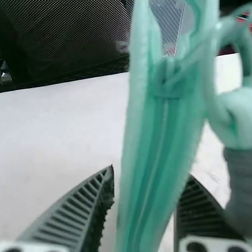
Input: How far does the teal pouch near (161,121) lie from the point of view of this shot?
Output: 0.083 m
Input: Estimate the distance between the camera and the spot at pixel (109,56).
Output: 0.643 m
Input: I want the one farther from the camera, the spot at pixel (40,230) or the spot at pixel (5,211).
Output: the spot at pixel (5,211)
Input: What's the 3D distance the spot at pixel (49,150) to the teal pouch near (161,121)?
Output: 0.262 m
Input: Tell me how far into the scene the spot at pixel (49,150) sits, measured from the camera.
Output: 0.317 m
